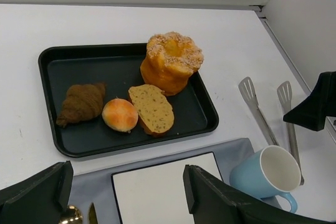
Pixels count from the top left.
### How far is it, along the gripper's heading, from the fingertips to the tray located at 93,68?
a) 36.5 cm
b) 115.2 cm
c) 64.8 cm
d) 20.5 cm
a) 36.5 cm

### Is the tray located at 93,68 to the gripper's left or to its right?
a) left
b) right
a) left

### Am I to the right of the white plate located at 165,221, meaning I should slide left?
a) Yes
b) No
b) No

### From the camera, how far is the loaf located at 171,61?
a) 47.5 cm
b) 70.5 cm
a) 47.5 cm

### How far to the side of the end effector does the loaf located at 171,61 lie?
a) right 7.1 cm
b) left 7.1 cm
a) right 7.1 cm

### What advance is still needed to bring the fingertips level with the white plate located at 165,221?
a) 3.0 cm
b) 4.8 cm
c) 7.8 cm
c) 7.8 cm

